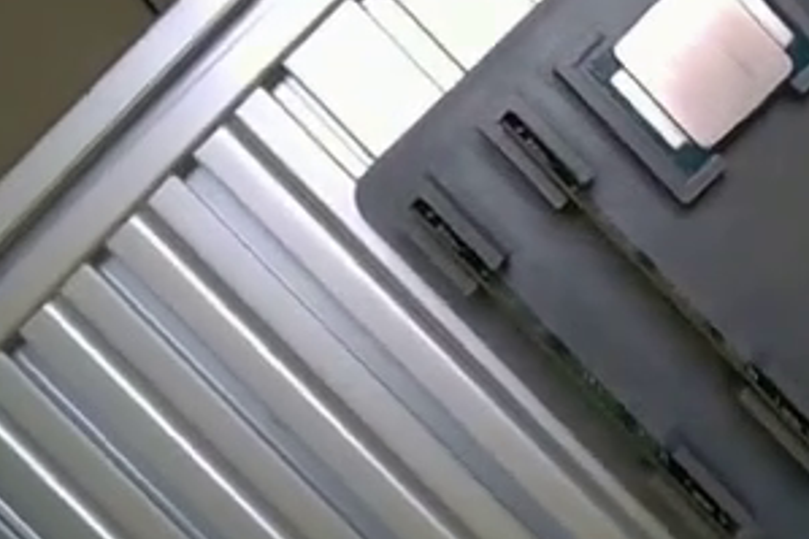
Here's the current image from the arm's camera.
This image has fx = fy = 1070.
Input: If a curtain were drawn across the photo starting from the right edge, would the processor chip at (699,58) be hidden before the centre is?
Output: Yes.
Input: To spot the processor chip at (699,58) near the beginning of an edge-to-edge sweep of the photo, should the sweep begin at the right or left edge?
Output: Right.
